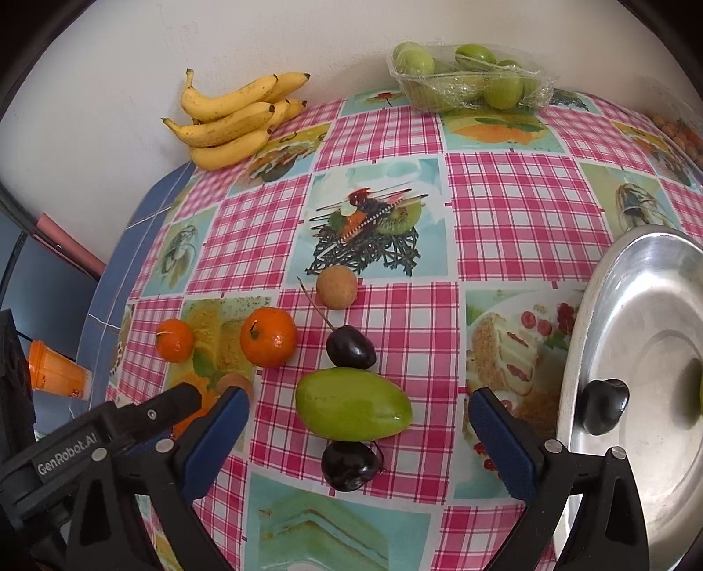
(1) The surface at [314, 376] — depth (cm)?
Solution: 12.4 cm
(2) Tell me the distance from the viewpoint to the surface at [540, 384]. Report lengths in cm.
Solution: 11.4 cm
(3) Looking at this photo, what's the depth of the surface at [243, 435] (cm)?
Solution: 15.8 cm
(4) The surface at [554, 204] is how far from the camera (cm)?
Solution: 14.7 cm
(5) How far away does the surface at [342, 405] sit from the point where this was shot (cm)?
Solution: 11.3 cm
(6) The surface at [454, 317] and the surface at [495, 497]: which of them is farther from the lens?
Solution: the surface at [454, 317]
